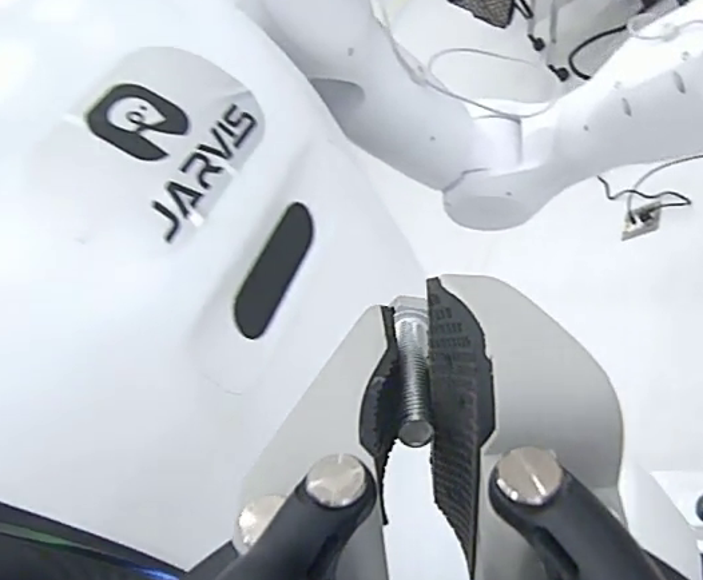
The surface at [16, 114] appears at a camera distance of 24.4 cm.
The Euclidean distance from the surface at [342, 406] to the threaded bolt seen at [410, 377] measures 2.3 cm.
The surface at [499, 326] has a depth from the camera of 10.5 cm.
